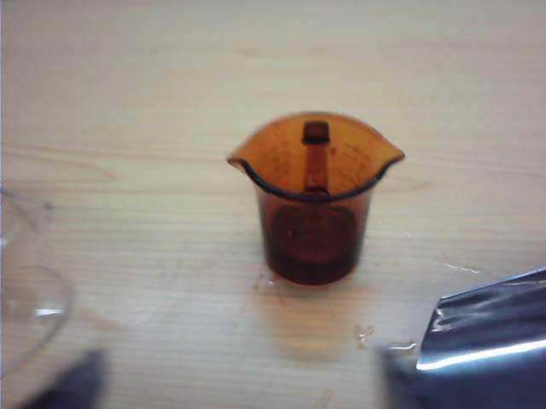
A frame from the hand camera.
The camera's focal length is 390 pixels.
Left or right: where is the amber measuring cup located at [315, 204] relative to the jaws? Right
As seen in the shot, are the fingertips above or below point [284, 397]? Above
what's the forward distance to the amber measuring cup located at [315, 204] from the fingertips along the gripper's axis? 6.1 cm
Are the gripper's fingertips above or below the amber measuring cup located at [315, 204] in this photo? Below
